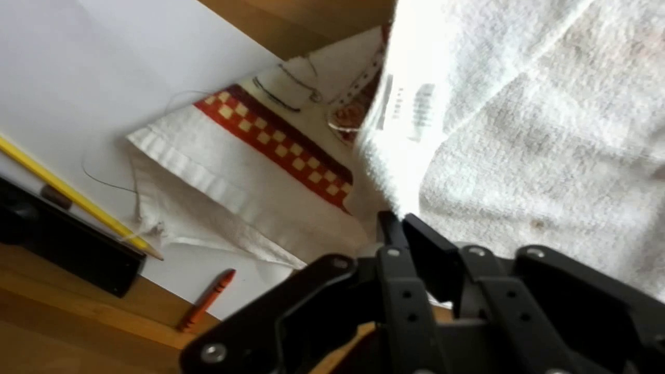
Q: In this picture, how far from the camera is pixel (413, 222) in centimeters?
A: Close to 15.4 cm.
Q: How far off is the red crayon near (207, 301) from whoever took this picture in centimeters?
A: 32.7 cm from the camera.
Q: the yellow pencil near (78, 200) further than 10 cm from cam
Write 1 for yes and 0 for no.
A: 1
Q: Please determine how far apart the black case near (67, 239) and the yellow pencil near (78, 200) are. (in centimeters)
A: Roughly 3.4 cm.
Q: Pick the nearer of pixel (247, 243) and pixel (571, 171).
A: Pixel (571, 171) sits closer.
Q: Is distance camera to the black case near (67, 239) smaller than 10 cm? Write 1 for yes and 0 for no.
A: 0
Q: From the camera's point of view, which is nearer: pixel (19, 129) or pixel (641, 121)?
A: Pixel (641, 121), by the look of it.
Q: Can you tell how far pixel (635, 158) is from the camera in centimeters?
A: Looks like 23.8 cm.
